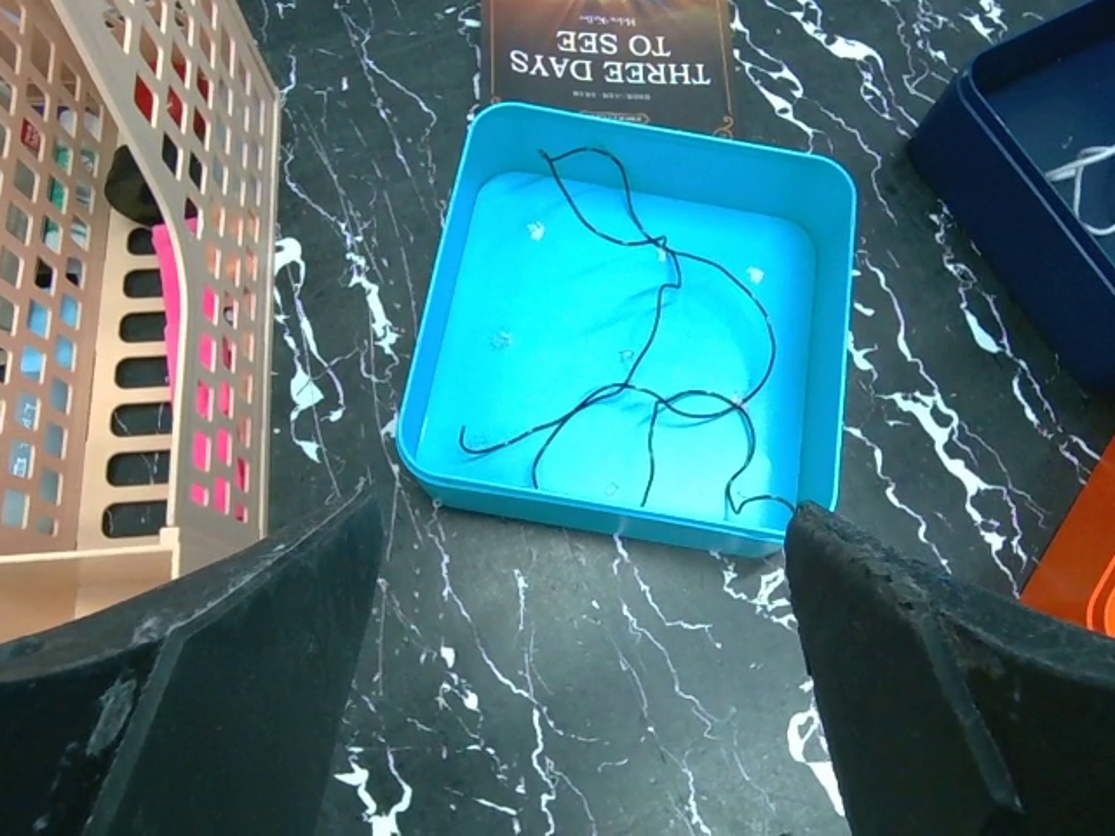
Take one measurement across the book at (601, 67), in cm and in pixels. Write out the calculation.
True size ≈ 14.0 cm
Opposite edges: (481, 67), (730, 67)
Apparent size = 730 − 481 = 249 px
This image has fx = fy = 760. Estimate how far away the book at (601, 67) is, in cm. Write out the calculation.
Distance from the camera = focal length × true size / apparent size = 760 × 14.0 / 249 = 42.7 cm
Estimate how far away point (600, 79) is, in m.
0.414
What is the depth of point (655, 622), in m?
0.345
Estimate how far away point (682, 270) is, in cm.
39.3
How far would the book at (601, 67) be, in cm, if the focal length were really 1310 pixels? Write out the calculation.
Distance from the camera = focal length × true size / apparent size = 1310 × 14.0 / 249 = 73.7 cm
